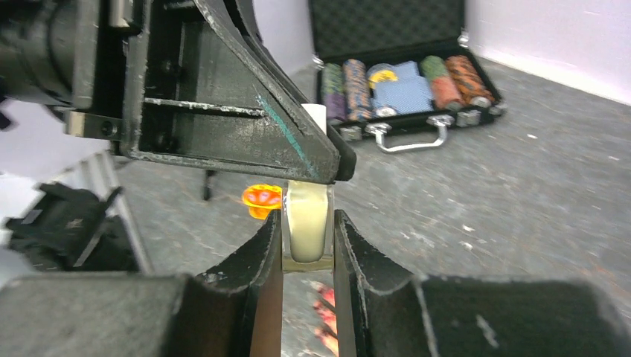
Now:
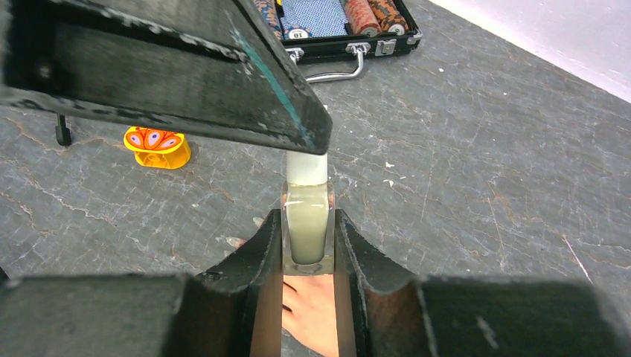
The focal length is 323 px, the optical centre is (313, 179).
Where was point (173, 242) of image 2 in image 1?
hidden
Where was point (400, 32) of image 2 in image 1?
[485, 104]
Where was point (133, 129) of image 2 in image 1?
[250, 189]
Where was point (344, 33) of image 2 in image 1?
[430, 108]
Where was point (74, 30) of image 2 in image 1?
moved
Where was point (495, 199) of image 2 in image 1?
[597, 273]
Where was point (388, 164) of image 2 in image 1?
[466, 228]
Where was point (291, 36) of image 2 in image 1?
[380, 114]
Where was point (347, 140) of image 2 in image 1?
[426, 203]
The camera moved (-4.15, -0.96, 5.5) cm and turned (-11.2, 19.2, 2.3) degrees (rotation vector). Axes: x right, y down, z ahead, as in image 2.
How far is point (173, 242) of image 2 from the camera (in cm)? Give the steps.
In image 1: hidden, so can't triangulate
Depth by eye ≈ 32.2 cm
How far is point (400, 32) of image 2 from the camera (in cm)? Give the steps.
In image 1: (485, 104)
Lens distortion: small
Without the rotation = (485, 104) rotated by (11.2, -19.2, -2.3) degrees = (365, 41)
Shift in x = 365 − 400 = -35 px
Pixels from centre = 365 − 313 = 52 px
Depth = (focal length × move right − pixels from centre × move ahead) / shift = (323 × (-4.15) − 52 × 5.5) / (-35) = (-1340.45 − 286) / (-35) = -1626.45 / (-35) = 46.5 cm
